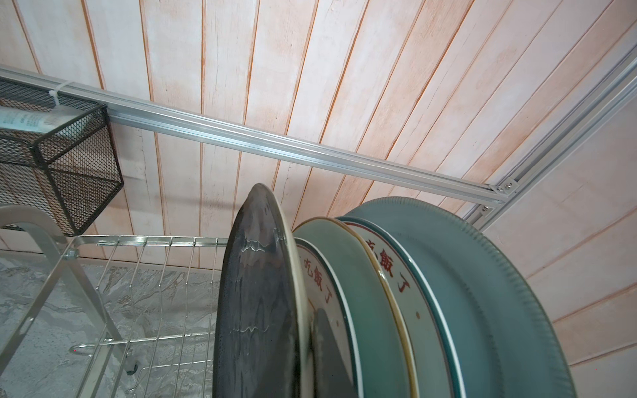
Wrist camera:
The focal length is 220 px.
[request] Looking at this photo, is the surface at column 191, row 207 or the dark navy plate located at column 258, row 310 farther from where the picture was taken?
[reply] the surface at column 191, row 207
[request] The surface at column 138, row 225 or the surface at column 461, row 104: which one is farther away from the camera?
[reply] the surface at column 138, row 225
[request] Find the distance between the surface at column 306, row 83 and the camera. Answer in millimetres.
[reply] approx. 354 mm
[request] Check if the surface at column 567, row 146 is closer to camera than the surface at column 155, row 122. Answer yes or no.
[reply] no
